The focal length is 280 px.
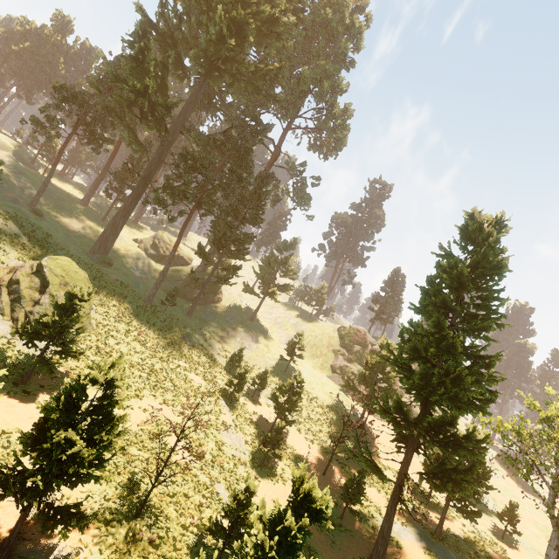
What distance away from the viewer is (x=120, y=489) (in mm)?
12133

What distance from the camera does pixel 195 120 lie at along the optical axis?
61.4 m

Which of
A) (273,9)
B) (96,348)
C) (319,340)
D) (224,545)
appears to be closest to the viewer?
(224,545)

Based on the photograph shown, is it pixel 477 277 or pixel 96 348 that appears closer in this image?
pixel 477 277

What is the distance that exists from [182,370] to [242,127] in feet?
111

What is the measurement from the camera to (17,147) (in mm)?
52312

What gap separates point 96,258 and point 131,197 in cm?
908

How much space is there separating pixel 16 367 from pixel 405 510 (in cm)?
2990

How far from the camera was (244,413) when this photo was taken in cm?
2667

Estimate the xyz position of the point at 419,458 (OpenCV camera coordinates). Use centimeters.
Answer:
(1807, 2314, 3603)

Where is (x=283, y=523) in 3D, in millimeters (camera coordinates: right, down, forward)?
(112, 6936, 7941)

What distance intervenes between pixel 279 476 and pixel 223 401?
7.60 metres

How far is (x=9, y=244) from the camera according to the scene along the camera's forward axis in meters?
22.0

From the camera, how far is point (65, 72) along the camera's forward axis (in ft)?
217

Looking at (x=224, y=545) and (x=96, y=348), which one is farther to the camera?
(x=96, y=348)

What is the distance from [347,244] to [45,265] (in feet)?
212

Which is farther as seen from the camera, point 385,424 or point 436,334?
point 385,424

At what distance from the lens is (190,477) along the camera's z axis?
15.5 metres

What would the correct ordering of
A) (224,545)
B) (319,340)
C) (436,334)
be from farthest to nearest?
(319,340) > (436,334) > (224,545)

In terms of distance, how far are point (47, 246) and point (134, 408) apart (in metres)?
18.9

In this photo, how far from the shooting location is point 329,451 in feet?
92.4

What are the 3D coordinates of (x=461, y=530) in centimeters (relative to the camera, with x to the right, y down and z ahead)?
(1585, 2186, 2433)

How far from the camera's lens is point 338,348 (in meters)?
51.1
